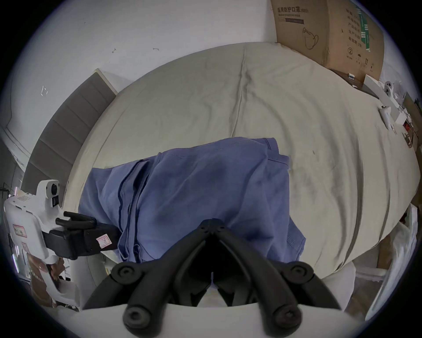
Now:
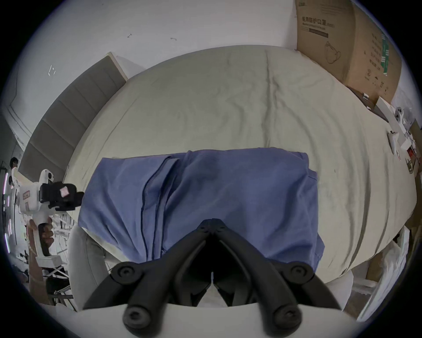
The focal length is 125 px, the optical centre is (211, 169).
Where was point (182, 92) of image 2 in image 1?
[162, 100]
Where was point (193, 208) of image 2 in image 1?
[160, 201]
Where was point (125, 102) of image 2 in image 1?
[114, 115]
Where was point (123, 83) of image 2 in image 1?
[113, 97]
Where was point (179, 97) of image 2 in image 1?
[159, 105]
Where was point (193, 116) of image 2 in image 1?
[168, 120]
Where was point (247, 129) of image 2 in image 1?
[214, 125]
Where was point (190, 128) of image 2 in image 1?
[165, 132]
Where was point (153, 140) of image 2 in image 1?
[135, 147]
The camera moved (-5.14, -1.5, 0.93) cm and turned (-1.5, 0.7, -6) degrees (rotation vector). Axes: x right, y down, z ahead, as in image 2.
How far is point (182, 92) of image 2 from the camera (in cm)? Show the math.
Same point in image 1: (162, 100)
Lens distortion: too large to triangulate
Depth ≈ 32.1 cm
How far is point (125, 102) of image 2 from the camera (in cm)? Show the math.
Same point in image 1: (114, 115)
Lens distortion: too large to triangulate
Depth ≈ 44.1 cm
